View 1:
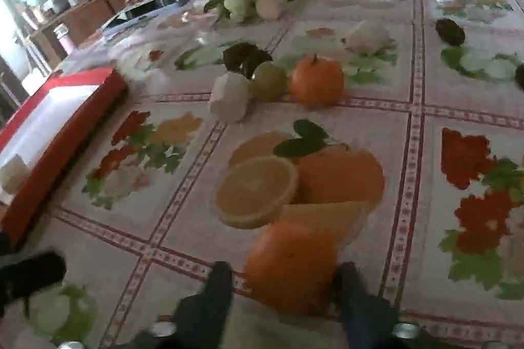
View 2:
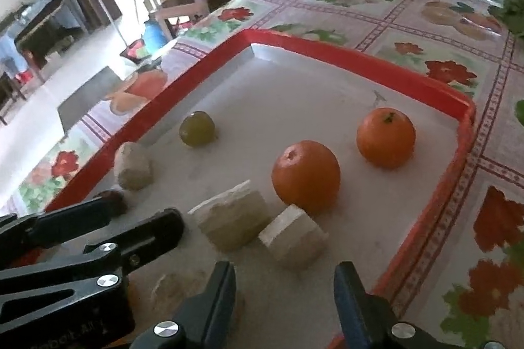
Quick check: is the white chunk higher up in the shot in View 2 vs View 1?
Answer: No
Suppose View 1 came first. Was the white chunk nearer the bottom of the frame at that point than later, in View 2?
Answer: No
